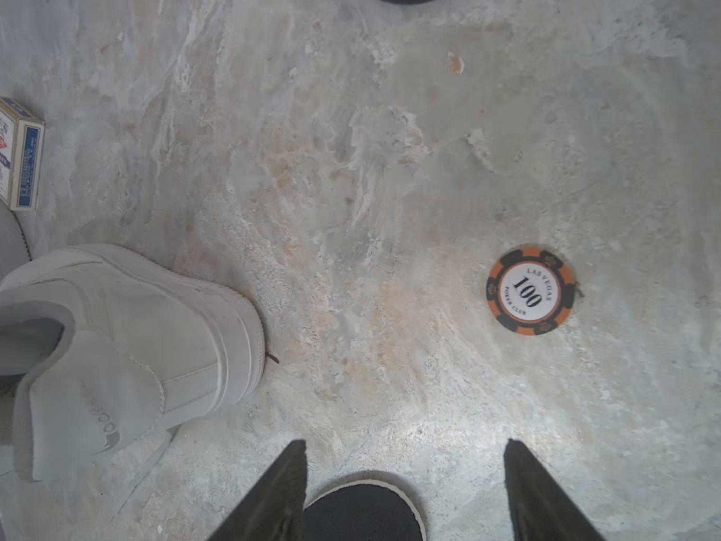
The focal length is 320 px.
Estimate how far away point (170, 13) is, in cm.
23.7
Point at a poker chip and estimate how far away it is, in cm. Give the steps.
Position in the image: (531, 291)
Edge pixels: (513, 331), (547, 250)
Span in the image = sqrt((547 - 513)^2 + (331 - 250)^2) = 88 px
True span: about 4.1 cm
Distance = focal length * true span / span in the image = 320 * 4.1 / 88 = 14.9 cm
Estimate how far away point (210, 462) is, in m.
0.269
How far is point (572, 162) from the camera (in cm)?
14.7
